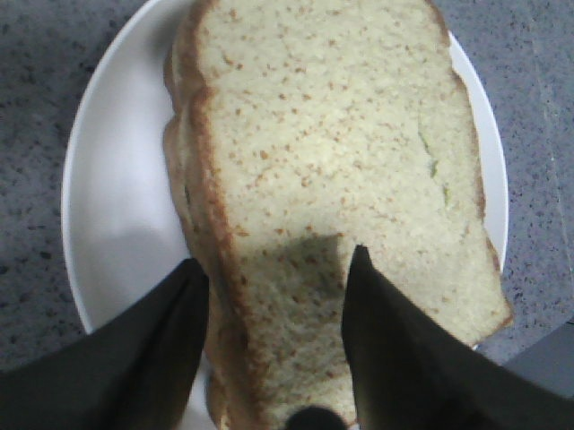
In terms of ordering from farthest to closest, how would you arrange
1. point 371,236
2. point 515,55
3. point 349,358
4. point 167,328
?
1. point 515,55
2. point 371,236
3. point 349,358
4. point 167,328

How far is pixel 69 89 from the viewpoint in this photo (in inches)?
5.38

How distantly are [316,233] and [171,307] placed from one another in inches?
2.03

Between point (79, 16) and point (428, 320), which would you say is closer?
point (428, 320)

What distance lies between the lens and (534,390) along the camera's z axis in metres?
0.068

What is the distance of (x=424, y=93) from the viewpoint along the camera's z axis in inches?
6.02

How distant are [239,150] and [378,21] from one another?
0.067m

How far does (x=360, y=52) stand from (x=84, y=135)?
8.6cm

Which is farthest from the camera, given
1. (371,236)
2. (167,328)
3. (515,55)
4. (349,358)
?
(515,55)

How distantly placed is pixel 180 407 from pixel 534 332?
0.717 ft

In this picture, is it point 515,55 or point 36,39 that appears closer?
point 36,39

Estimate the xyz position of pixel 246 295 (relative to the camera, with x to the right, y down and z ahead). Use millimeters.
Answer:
(-11, 27, 119)

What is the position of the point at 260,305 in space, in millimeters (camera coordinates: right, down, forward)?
(-7, 30, 121)

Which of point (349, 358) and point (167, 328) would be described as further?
point (349, 358)

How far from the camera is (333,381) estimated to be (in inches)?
5.12

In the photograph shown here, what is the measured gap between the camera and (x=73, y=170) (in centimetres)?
11.9

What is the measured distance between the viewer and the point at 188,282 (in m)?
0.105

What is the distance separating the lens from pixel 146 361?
77 mm

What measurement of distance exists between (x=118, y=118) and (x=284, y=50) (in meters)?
0.054

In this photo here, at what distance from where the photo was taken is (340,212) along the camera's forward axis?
0.135 m

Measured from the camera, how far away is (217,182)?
11.7 cm

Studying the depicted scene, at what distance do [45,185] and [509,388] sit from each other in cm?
12.9

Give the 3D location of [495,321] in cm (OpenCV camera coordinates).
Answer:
(7.8, 4.7, 16.6)
